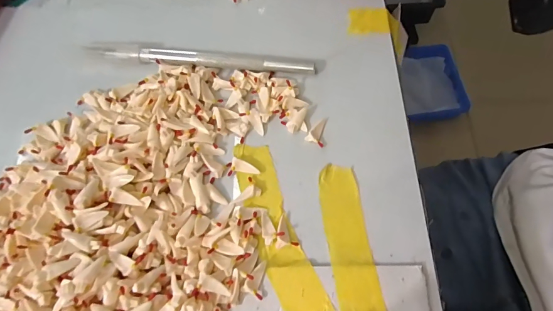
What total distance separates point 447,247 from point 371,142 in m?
0.160

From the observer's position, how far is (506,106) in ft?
3.718

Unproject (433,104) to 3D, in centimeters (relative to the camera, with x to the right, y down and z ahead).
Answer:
(46.2, -15.1, 99.1)

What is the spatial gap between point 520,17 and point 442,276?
21.0cm

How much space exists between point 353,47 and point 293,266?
0.133 meters

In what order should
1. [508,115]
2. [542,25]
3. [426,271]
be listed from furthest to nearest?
[508,115], [542,25], [426,271]

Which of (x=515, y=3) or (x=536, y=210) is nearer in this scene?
(x=515, y=3)

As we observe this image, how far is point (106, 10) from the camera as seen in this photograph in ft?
0.778

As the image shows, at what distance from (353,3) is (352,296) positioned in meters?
0.177

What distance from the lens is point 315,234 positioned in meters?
0.171

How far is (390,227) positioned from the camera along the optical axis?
16.9 centimetres

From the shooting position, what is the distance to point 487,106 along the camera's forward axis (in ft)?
3.774

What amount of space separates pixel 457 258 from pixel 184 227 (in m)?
0.228

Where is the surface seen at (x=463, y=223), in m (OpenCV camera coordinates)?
(0.166, 0.060, 0.296)

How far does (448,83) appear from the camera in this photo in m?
0.991

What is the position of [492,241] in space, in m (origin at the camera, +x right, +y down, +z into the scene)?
(0.184, 0.074, 0.282)

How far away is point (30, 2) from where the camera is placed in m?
0.247

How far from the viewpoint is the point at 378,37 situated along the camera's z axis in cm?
21.2

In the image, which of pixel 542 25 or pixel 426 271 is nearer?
pixel 426 271

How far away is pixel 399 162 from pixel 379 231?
0.039 m

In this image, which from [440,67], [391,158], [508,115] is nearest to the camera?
[391,158]

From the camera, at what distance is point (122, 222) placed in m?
0.173

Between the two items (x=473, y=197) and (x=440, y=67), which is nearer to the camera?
(x=473, y=197)
